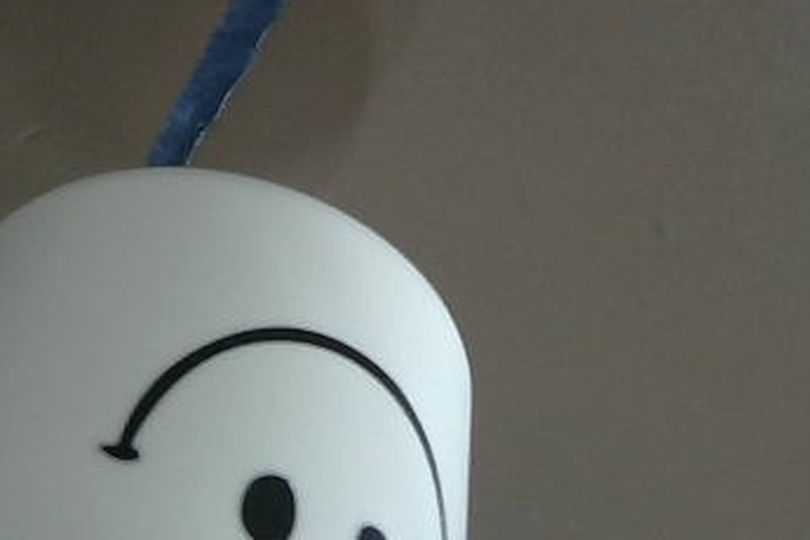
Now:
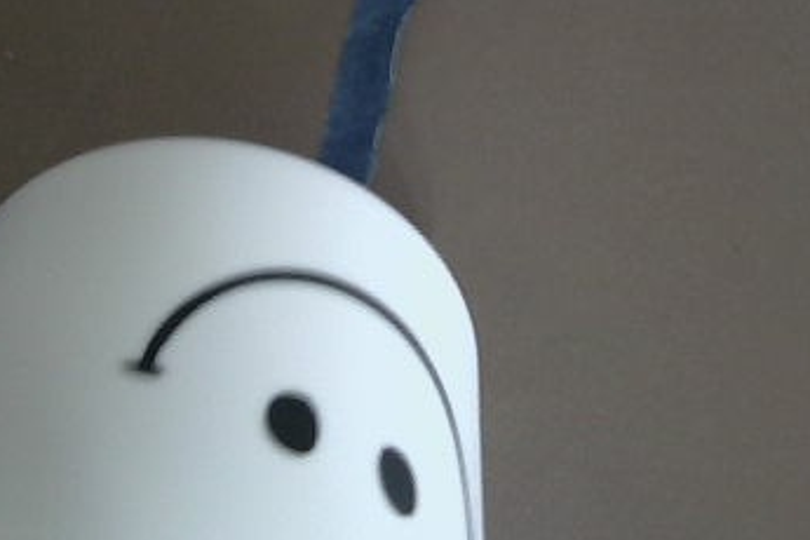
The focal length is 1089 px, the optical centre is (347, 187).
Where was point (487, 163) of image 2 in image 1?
[348, 87]
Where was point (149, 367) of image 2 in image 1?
moved
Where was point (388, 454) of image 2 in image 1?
moved
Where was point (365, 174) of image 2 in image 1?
[246, 69]
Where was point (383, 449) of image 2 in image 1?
moved
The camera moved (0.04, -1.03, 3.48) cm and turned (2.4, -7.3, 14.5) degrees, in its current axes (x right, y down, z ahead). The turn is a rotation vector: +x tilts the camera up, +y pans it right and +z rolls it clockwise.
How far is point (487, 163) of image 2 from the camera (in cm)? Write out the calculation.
Match in image 1: (348, 87)
Lens distortion: small
Corrected for the turn = (348, 87) rotated by (-2.4, 7.3, -14.5) degrees = (466, 117)
Parallax in y = 117 - 163 = -46 px
Pixels from centre = 117 - 187 = -70 px
Depth = (focal length * move down - pixels from centre * move ahead) / parallax = (1089 * (-1.03) - (-70) * 3.48) / (-46) = (-1121.67 - (-243.6)) / (-46) = -878.07 / (-46) = 19.1 cm
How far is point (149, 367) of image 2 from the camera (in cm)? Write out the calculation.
Match in image 1: it moved, so can't triangulate
Estimated depth ~ 12.7 cm
